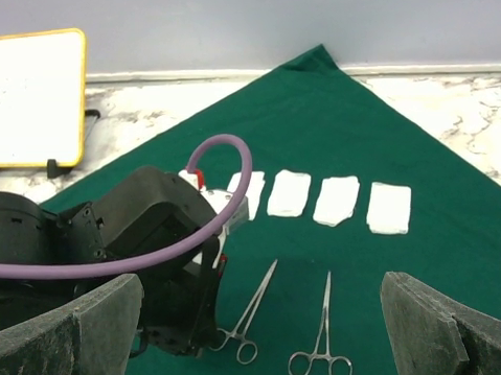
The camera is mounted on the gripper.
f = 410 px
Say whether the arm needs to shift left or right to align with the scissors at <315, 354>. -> Right
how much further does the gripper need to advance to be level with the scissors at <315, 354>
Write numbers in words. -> Nine centimetres
